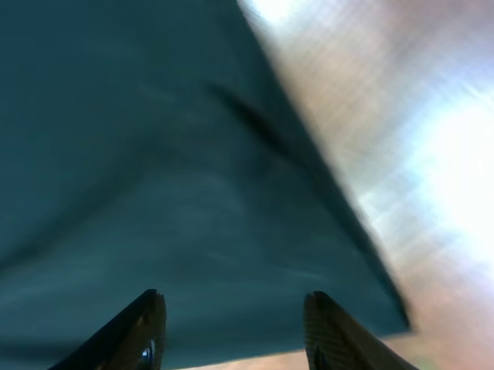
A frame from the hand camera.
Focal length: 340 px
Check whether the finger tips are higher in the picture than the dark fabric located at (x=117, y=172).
No.
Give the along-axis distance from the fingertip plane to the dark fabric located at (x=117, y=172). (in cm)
Approximately 7.1 centimetres.
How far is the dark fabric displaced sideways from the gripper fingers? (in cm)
5.4 centimetres to the left.
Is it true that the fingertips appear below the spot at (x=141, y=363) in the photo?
No.
